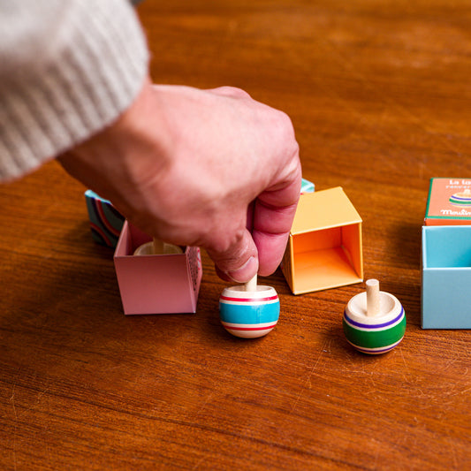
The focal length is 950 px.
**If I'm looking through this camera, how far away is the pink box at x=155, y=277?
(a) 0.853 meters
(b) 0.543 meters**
b

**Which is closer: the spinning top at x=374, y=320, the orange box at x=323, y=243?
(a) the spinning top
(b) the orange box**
a

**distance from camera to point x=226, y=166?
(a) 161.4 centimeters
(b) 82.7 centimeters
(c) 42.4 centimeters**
c

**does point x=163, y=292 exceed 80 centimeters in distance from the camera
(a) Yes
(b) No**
b

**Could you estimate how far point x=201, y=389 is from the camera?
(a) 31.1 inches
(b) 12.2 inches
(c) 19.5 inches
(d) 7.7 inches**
c

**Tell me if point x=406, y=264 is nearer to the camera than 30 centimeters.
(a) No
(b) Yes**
a

